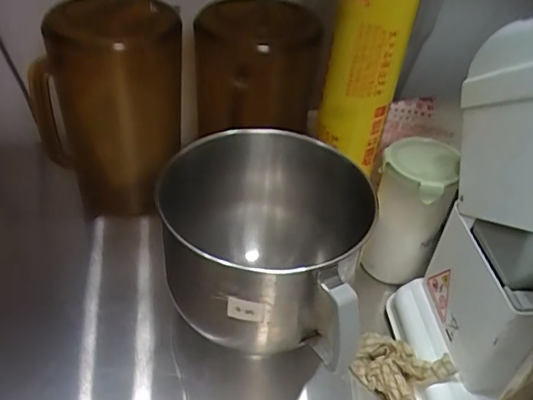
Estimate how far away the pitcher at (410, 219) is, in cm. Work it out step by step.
Endpoints: (427, 137), (396, 284)
True span ≈ 19.8 cm
Span in the image = √((427 - 396)² + (284 - 137)²) = 150 px
Focal length ≈ 520 px
Distance from the camera = focal length × true span / span in the image = 520 × 19.8 / 150 = 68.6 cm
